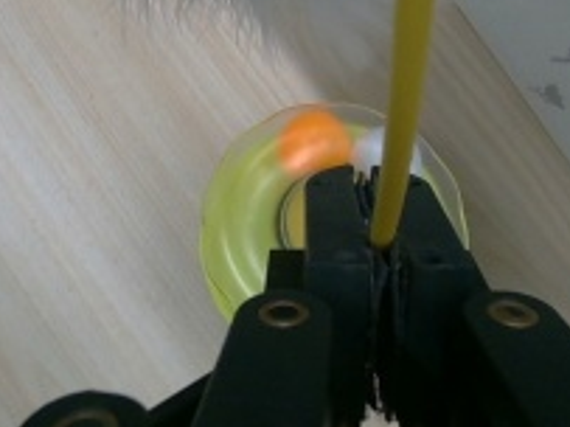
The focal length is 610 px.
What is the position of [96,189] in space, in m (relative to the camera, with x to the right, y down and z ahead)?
(-0.086, -0.011, 0.281)

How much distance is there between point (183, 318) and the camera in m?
0.28

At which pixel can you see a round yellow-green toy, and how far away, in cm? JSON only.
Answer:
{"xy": [248, 223], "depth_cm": 16.7}

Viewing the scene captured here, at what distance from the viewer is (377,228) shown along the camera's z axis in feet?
0.30

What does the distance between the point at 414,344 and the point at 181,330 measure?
21.0cm

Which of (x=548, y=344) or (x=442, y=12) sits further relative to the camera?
(x=442, y=12)

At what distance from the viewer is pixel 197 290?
280 millimetres

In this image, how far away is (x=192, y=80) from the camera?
28.2cm

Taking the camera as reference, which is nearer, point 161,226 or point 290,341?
point 290,341

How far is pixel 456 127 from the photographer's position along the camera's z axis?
0.28 m

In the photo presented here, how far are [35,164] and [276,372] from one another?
0.25 metres

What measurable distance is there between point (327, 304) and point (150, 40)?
0.753ft

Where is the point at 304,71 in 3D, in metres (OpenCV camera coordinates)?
(0.009, -0.066, 0.282)

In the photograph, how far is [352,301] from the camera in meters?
0.08

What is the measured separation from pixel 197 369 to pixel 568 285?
6.84 inches

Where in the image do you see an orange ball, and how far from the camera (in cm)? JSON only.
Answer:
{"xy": [315, 139], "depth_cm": 16.5}

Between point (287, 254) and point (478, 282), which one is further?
point (287, 254)

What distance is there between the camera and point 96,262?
28.1 cm

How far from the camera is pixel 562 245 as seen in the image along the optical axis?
27.9cm

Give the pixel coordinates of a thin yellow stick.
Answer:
(411, 23)
